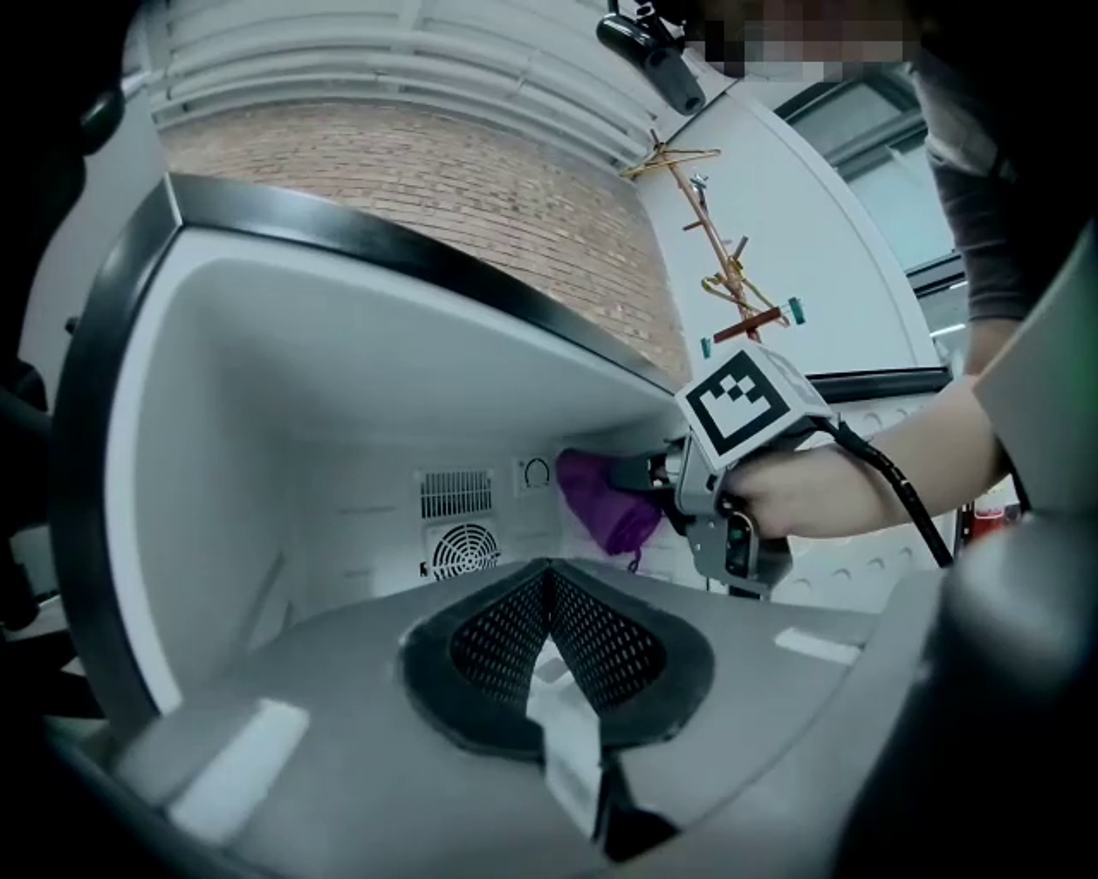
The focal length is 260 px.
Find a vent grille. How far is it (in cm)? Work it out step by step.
Location: (458, 497)
Edges: (456, 471), (456, 514)
Span in the image = 514 - 471 = 43 px
True span: about 5.0 cm
Distance = focal length * true span / span in the image = 260 * 5.0 / 43 = 30.2 cm
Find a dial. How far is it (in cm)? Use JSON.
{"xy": [536, 472], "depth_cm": 37.8}
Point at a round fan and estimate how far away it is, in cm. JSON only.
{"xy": [460, 551], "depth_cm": 26.9}
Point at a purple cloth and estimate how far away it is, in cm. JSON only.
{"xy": [604, 503], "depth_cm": 26.7}
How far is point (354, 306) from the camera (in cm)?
6.4
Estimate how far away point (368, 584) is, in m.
0.203
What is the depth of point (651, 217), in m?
1.486
